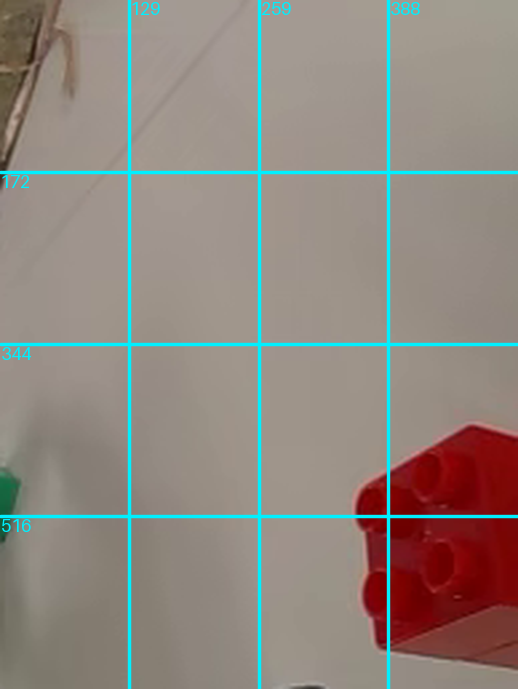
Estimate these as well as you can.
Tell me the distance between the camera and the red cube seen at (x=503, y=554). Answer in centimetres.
16.7
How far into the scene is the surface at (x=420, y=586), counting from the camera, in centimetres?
17.8
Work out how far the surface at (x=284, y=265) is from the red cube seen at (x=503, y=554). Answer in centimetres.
16.8
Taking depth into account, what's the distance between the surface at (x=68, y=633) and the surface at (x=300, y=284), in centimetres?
17.2
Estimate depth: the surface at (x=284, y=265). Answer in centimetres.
32.2
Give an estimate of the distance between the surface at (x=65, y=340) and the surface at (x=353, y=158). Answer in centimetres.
22.3
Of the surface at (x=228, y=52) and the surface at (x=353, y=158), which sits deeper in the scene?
surface at (x=228, y=52)
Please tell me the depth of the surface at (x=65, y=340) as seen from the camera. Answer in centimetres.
48.4
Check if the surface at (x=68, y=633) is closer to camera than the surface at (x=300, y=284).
no
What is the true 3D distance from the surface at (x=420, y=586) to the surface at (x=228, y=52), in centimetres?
27.4
